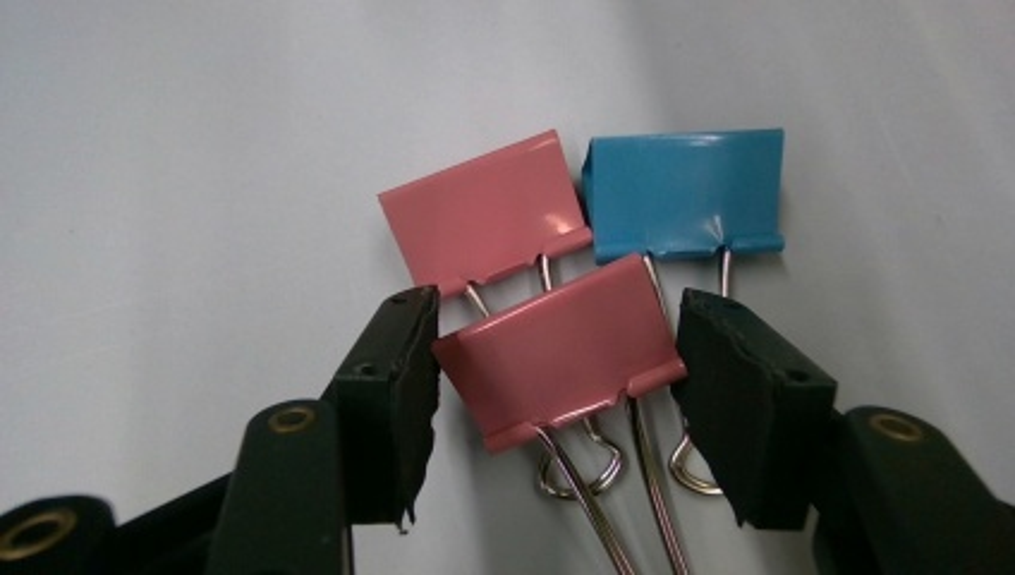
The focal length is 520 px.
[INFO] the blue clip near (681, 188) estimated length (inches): 1.6
